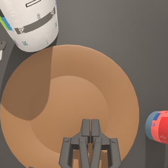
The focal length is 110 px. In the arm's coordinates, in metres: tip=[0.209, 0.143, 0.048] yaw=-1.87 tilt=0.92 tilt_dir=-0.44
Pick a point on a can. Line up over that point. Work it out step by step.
Can: at (27, 20)
Where the gripper would land if it went straight down: (89, 122)
Error right in the picture ≈ -0.073 m
Error up in the picture ≈ 0.099 m
Picture right, in the arm's axes = (cos(yaw), sin(yaw)) = (cos(-1.87), sin(-1.87)) = (-0.295, -0.956)
Picture up, in the arm's axes = (-sin(yaw), cos(yaw)) = (0.956, -0.295)
Move = error right * picture right + error up * picture up = -0.073 * (-0.295, -0.956) + 0.099 * (0.956, -0.295) = (0.116, 0.041) m
Target = tip + move = (0.209, 0.143) + (0.116, 0.041) = (0.325, 0.184) m
Length of the move = sqrt(0.116^2 + 0.041^2) = 0.123 m
Lined up before moving (within 0.02 m)? 0.123 >= 0.02, so no
